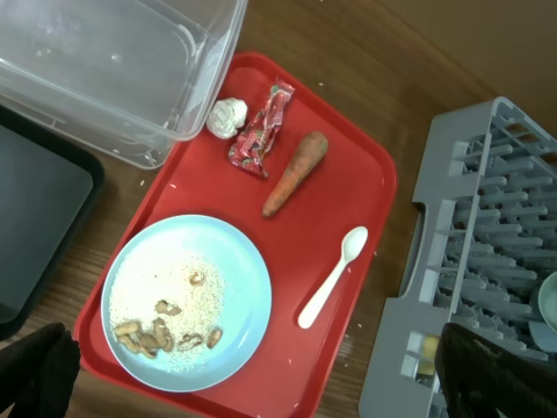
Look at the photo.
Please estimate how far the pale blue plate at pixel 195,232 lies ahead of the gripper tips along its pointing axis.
Around 292 millimeters.

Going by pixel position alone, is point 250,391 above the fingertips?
No.

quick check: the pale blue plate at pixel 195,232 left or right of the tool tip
Left.

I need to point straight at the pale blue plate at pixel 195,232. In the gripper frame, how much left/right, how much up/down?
Left: 69 millimeters, then down: 134 millimeters.

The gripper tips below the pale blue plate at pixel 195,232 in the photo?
Yes.

